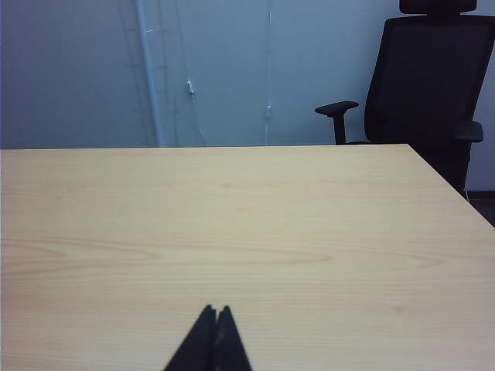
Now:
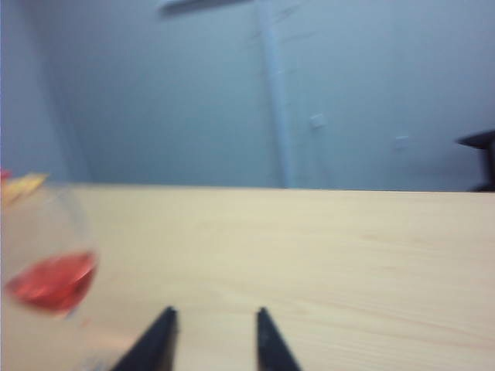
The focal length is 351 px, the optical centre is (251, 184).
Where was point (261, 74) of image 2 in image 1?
[124, 33]
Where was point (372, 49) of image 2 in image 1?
[238, 16]
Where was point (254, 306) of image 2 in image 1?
[103, 258]
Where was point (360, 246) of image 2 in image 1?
[218, 194]
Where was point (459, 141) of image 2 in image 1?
[315, 110]
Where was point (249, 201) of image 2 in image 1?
[106, 160]
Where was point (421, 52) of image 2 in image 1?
[282, 25]
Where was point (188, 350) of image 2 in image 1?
[20, 311]
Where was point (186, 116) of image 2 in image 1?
[35, 76]
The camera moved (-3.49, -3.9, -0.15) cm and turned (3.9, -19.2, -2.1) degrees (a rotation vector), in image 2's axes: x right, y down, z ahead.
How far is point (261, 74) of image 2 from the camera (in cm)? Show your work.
Match in image 1: (124, 33)
Lens distortion: small
With the camera's turn undone = (124, 33) rotated by (-3.9, 19.2, 2.1) degrees = (253, 66)
Disparity in x = 253 − 261 = -8 px, too small to triangulate
Estimated depth ≈ 187.3 cm
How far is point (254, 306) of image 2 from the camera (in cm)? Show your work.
Match in image 1: (103, 258)
Lens distortion: small
With the camera's turn undone = (103, 258) rotated by (-3.9, 19.2, 2.1) degrees = (225, 274)
Disparity in y = 274 − 306 = -32 px
Pixels from centre = 274 − 184 = 90 px
Depth = (focal length × move down − pixels from centre × move ahead) ÷ disparity = (351 × (-3.9) − 90 × (-0.15)) ÷ (-32) = (-1368.9 − (-13.5)) ÷ (-32) = -1355.4 ÷ (-32) = 42.4 cm
